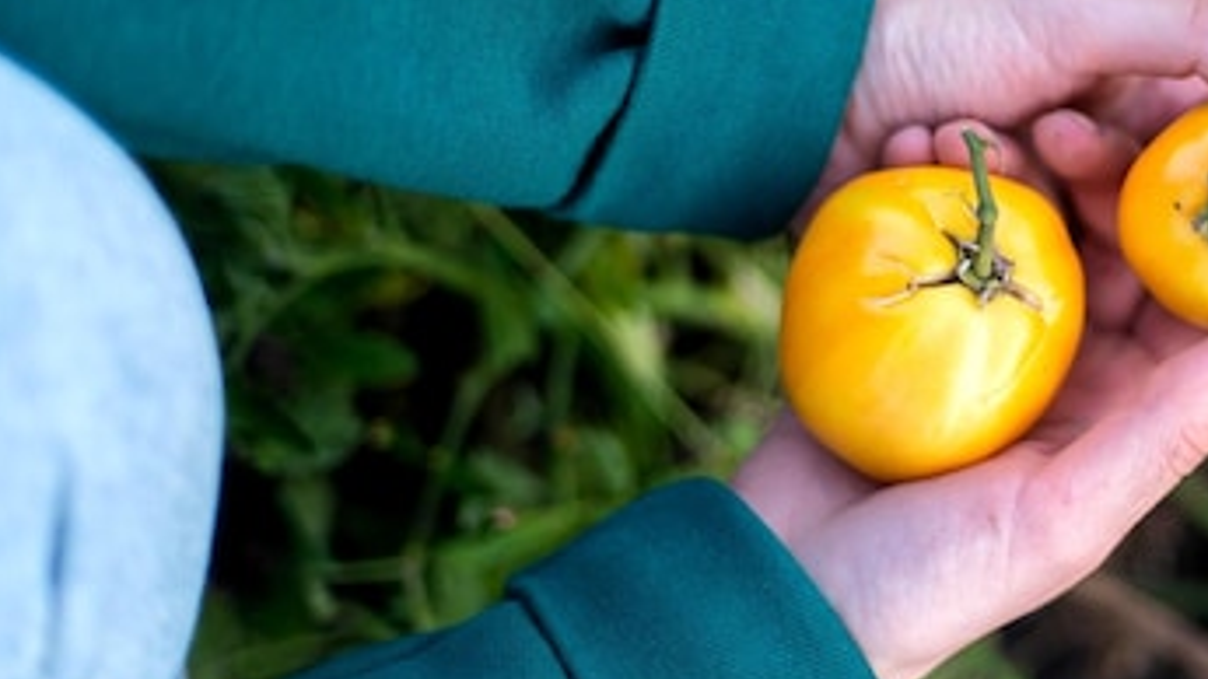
For the yellow tomato seen at (929, 320), the width is 7.0 cm.
The distance from the camera to the yellow tomato seen at (929, 320) is 59.6 cm.
